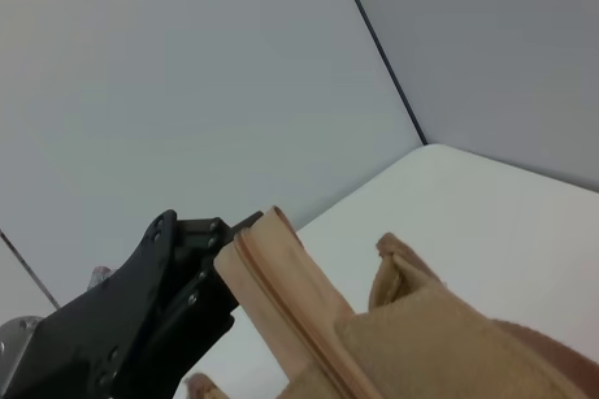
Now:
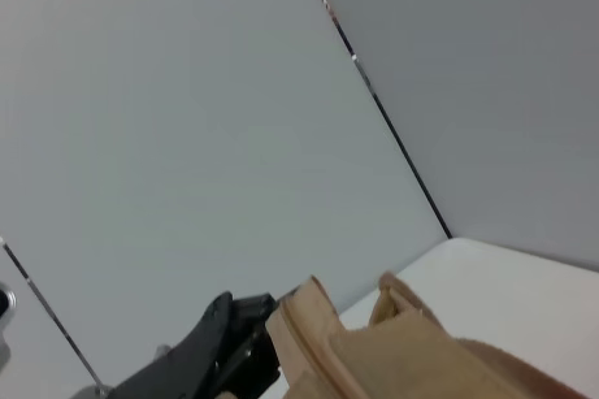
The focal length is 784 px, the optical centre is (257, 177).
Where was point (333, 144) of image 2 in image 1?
[303, 39]
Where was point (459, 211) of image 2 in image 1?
[437, 116]
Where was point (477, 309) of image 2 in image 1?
[453, 225]
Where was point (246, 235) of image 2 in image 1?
[205, 138]
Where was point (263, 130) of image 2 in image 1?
[226, 21]
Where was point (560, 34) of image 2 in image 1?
out of view
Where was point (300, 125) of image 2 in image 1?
[268, 16]
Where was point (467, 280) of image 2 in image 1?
[442, 191]
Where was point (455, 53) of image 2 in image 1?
out of view
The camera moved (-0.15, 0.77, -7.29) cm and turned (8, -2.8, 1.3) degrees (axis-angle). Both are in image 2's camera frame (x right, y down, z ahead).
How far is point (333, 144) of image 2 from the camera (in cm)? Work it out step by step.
In image 1: (303, 39)
Lens distortion: small
With the camera's turn undone = (303, 39) rotated by (-8, 2.8, -1.3) degrees = (339, 148)
Parallax in x = 339 - 333 = 6 px, too small to triangulate
Depth by eye ≈ 84.6 cm
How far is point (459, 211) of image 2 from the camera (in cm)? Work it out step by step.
In image 1: (437, 116)
Lens distortion: small
With the camera's turn undone = (437, 116) rotated by (-8, 2.8, -1.3) degrees = (477, 221)
Parallax in x = 477 - 459 = 18 px
Pixels from centre = 477 - 257 = 220 px
Depth = (focal length · move right - pixels from centre · move ahead) / parallax = (784 · (-0.15) - 220 · (-7.29)) / 18 = (-117.6 - (-1603.8)) / 18 = 1486.2 / 18 = 82.6 cm
